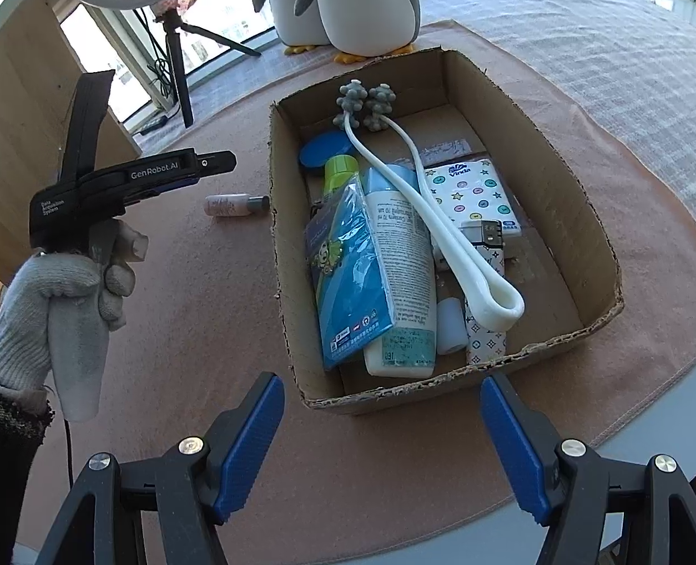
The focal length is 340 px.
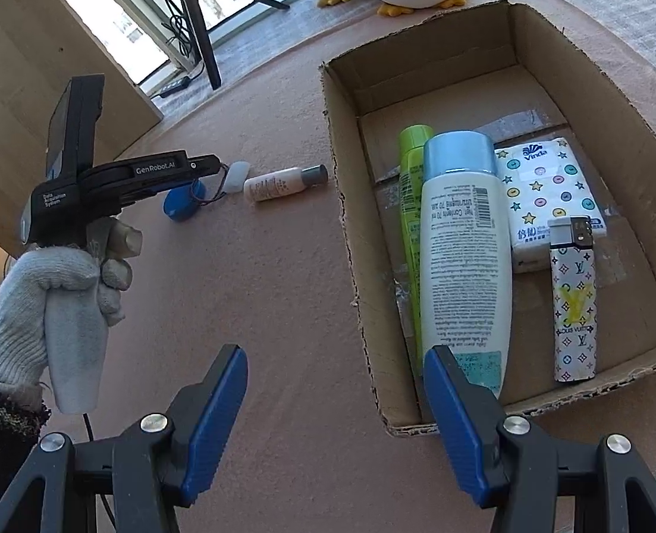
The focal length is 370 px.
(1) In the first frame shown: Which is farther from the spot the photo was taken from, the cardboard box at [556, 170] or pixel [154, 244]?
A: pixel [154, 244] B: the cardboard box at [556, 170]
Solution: A
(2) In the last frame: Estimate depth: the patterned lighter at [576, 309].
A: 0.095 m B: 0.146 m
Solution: B
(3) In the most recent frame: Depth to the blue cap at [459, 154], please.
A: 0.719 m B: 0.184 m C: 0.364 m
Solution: B
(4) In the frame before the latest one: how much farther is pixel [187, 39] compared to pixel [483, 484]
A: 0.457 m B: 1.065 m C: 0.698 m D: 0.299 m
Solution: D
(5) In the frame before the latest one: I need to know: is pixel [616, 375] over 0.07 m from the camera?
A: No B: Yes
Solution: B
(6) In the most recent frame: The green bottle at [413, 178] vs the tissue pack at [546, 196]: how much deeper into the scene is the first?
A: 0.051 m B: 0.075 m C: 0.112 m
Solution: A
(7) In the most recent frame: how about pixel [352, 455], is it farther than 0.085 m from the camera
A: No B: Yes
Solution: B
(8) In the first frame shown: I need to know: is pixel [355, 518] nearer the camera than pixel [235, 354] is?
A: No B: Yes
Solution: B
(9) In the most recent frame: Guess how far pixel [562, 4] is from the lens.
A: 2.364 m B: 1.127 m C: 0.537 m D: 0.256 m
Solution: D
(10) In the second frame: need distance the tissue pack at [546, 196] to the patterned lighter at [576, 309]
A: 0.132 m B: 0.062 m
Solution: B
